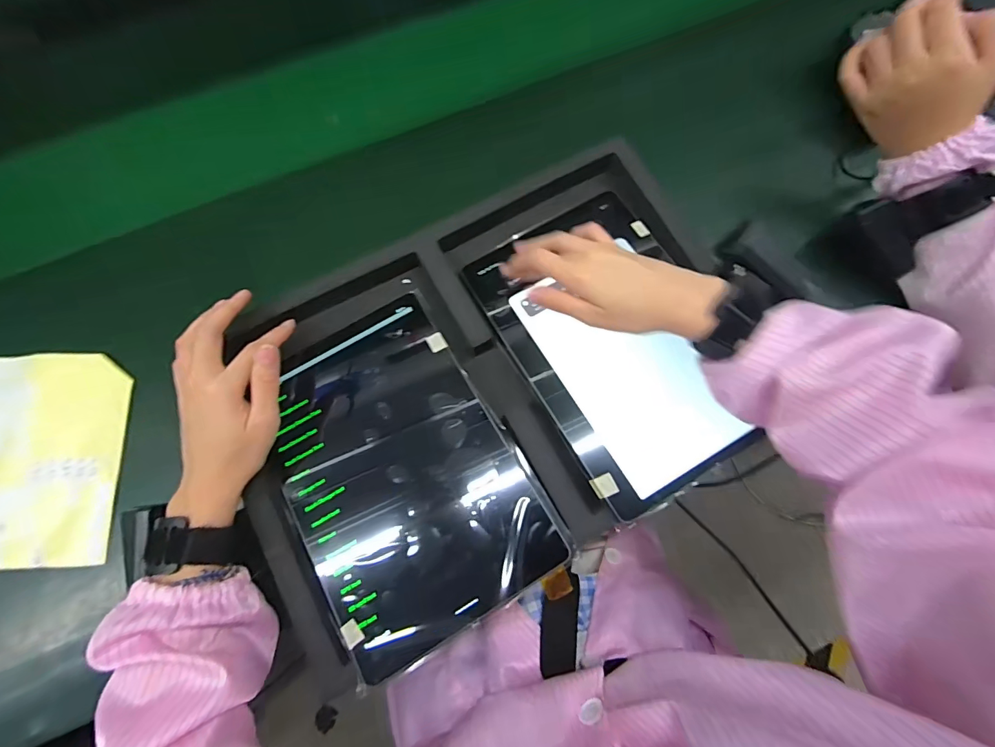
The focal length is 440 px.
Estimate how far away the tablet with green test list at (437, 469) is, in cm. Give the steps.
Edges: (311, 350), (467, 625)
True size: about 24.7 cm
Size in the image = sqrt((467 - 311)^2 + (625 - 350)^2) = 316 px
Depth = focal length * true size / size in the image = 440 * 24.7 / 316 = 34.4 cm
